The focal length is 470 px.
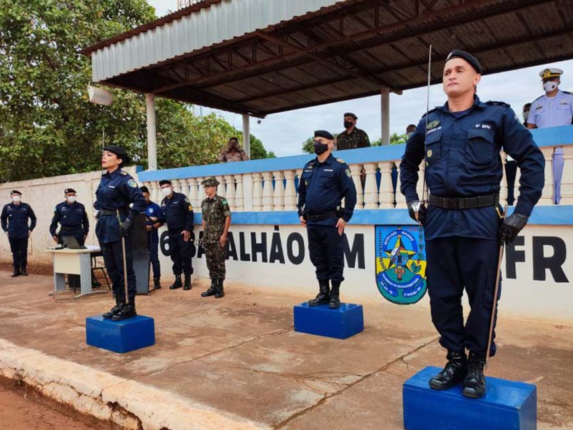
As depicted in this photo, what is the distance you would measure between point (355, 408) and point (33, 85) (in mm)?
11327

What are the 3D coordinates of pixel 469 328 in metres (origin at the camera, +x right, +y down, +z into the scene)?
(0.96, 0.60, 2.48)

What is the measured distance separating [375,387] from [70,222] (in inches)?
282

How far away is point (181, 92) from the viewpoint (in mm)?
10143

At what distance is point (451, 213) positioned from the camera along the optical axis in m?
2.49

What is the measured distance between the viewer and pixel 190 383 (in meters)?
3.44

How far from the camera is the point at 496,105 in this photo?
8.18 feet

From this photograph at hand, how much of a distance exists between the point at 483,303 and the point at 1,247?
14.3 metres

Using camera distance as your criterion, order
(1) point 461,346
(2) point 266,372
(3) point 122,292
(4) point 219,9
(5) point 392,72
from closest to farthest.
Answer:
1. (1) point 461,346
2. (2) point 266,372
3. (3) point 122,292
4. (4) point 219,9
5. (5) point 392,72

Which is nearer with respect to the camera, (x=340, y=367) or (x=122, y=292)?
(x=340, y=367)

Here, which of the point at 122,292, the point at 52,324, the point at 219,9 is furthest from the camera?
the point at 219,9

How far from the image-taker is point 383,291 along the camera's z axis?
570cm

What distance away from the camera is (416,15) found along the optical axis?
633 cm

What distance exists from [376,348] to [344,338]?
40 centimetres

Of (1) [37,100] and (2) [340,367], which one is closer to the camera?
(2) [340,367]

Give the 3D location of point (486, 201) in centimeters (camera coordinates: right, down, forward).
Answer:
(103, -7, 242)

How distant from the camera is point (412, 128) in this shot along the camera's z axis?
773 cm

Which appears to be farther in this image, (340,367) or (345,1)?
(345,1)

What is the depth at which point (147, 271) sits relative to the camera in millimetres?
7380

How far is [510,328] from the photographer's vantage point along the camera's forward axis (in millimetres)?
4509

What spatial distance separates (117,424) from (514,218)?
275 cm

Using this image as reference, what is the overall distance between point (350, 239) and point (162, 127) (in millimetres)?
8833

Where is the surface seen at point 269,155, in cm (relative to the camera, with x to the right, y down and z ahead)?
(-159, -568, 4519)
